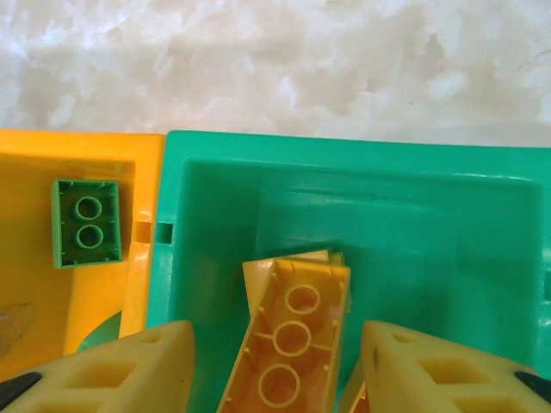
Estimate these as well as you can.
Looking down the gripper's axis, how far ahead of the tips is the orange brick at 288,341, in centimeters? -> The orange brick at 288,341: 1.6cm.
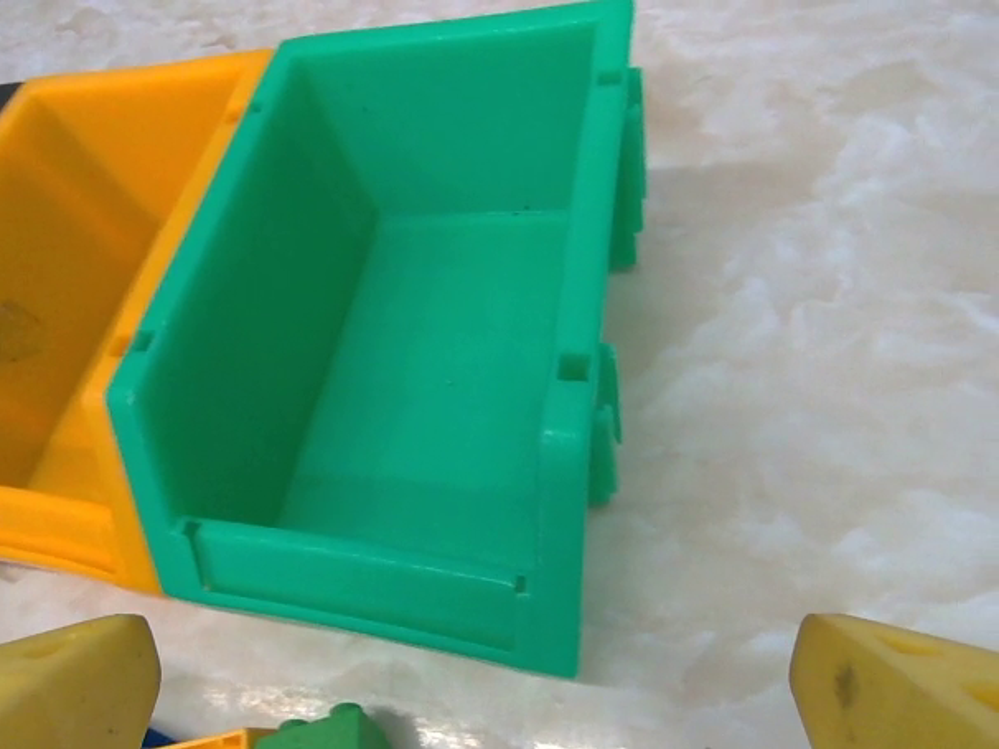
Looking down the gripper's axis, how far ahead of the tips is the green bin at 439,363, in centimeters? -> The green bin at 439,363: 14.9cm.
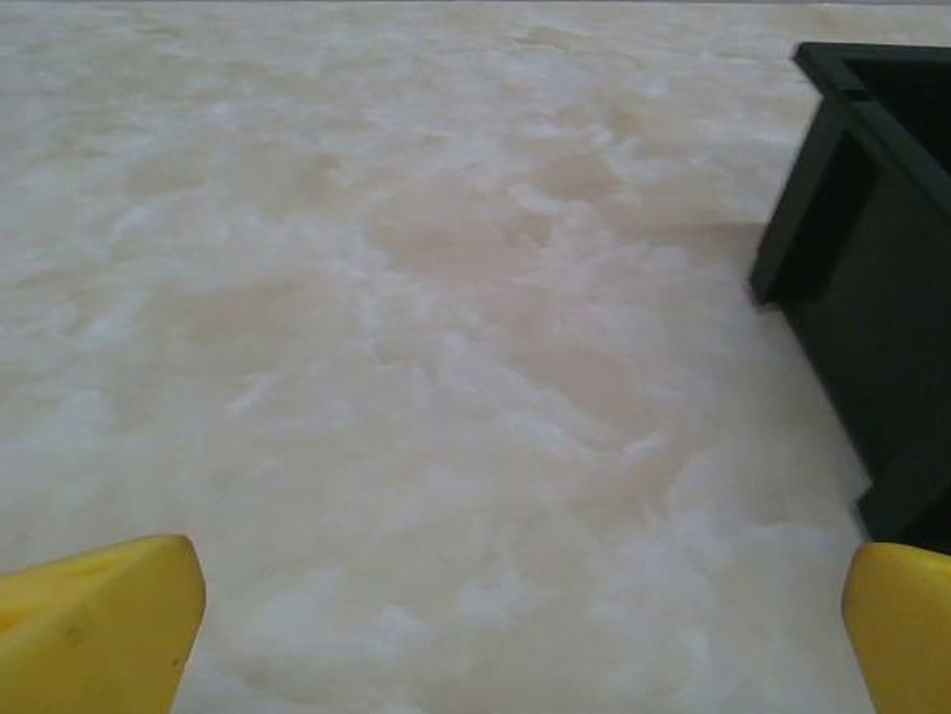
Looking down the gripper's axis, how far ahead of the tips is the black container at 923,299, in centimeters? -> The black container at 923,299: 7.6cm.
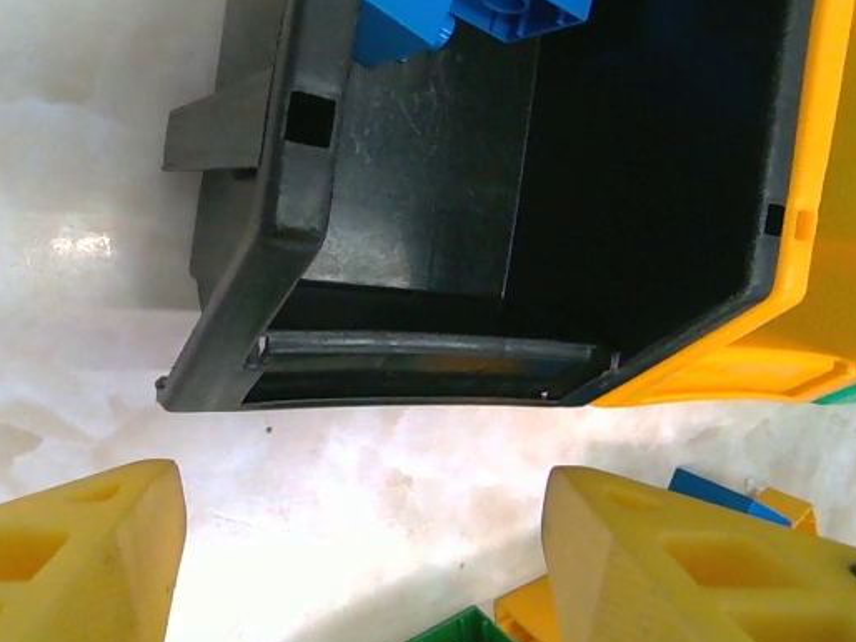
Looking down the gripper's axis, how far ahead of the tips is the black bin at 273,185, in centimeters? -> The black bin at 273,185: 1.5cm.
